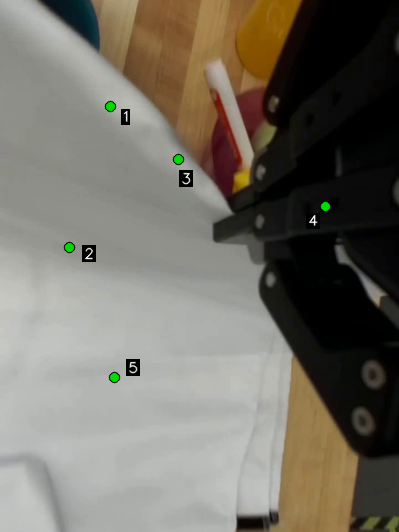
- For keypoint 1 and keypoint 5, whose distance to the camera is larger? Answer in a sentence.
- My answer is keypoint 5.
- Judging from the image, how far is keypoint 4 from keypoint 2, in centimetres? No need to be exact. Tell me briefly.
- Around 24 centimetres, point to point.
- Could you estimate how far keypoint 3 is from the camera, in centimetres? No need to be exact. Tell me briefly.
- Roughly 16 centimetres.
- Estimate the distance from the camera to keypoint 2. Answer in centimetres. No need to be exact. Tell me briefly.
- Looks like 29 centimetres.
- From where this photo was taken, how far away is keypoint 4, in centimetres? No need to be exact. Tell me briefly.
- Roughly 9 centimetres.
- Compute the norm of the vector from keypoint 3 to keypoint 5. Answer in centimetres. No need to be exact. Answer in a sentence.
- I'd say 20 centimetres.
